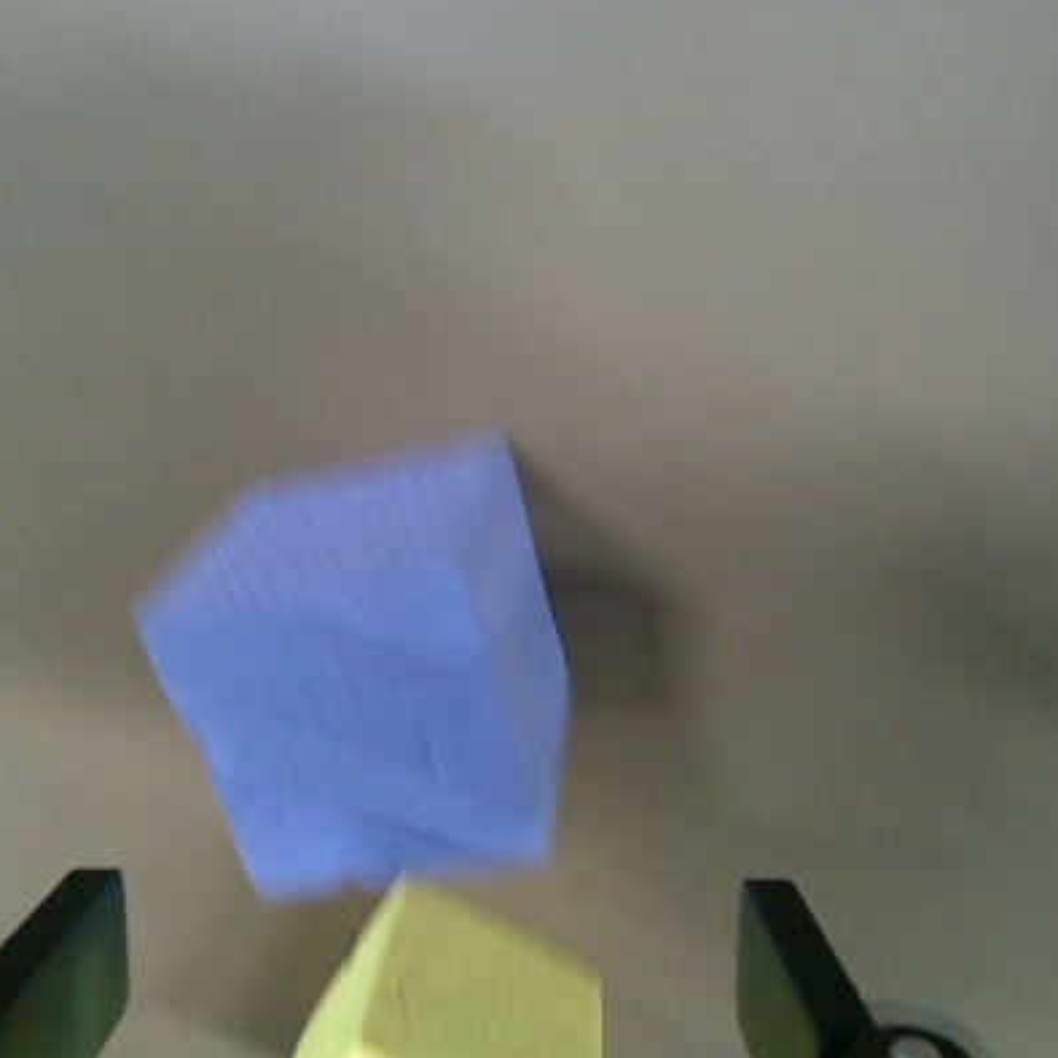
Prompt: checking depth order, the yellow block or the bumpy foam light blue cube nearer the camera? Return JSON.
Response: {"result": "bumpy foam light blue cube"}

Prompt: width of the bumpy foam light blue cube, in centimeters? Return JSON.
Response: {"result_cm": 7.4}

